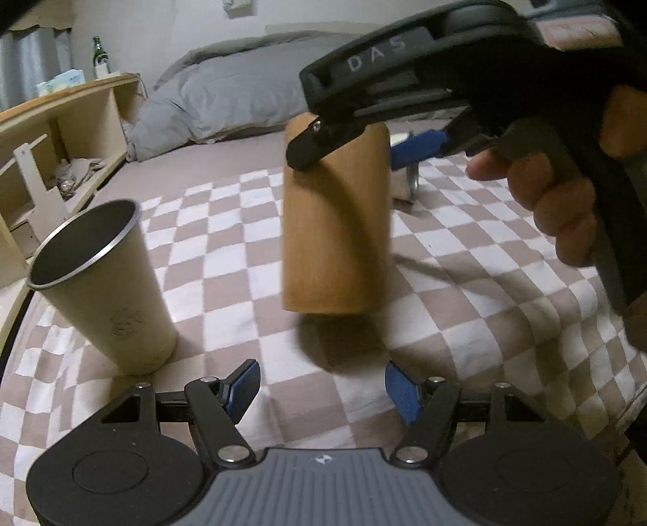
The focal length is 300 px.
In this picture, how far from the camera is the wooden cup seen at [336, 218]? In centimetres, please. That's 15.0 centimetres.
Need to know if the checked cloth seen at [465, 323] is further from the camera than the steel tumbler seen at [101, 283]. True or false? True.
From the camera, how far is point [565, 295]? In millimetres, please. Depth: 216 millimetres.
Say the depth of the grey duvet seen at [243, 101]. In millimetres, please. That's 766 millimetres.
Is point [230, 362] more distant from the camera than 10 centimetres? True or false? True.
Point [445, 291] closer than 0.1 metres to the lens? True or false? False.
